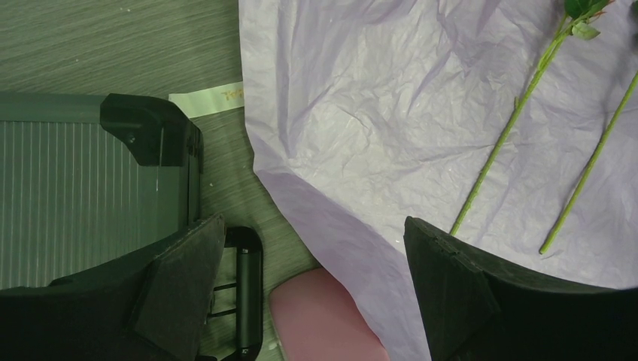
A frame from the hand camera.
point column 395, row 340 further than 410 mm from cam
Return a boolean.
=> false
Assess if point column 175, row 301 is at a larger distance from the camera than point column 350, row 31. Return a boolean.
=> false
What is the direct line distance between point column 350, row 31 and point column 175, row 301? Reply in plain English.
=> Close to 278 mm.
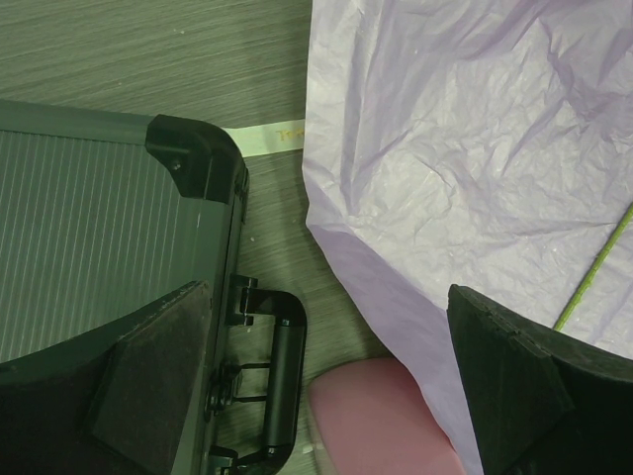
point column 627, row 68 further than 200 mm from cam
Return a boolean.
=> true
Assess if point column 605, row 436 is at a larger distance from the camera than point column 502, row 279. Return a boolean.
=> false
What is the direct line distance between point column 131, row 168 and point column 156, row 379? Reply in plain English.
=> Close to 175 mm.
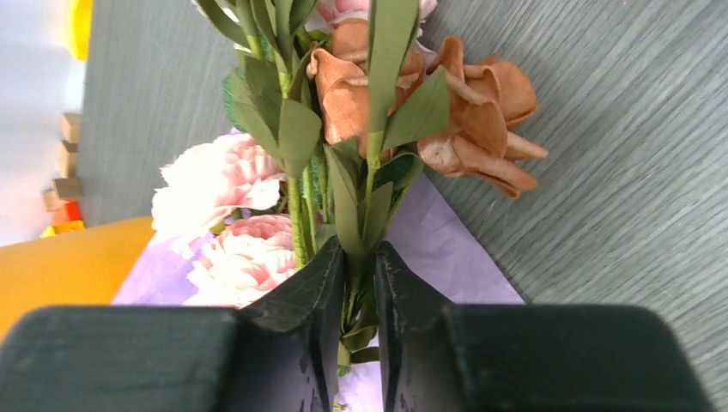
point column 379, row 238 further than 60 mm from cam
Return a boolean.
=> true
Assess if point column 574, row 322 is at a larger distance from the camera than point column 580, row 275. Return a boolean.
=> false
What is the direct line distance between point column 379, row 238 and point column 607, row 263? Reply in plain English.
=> Close to 80 mm.
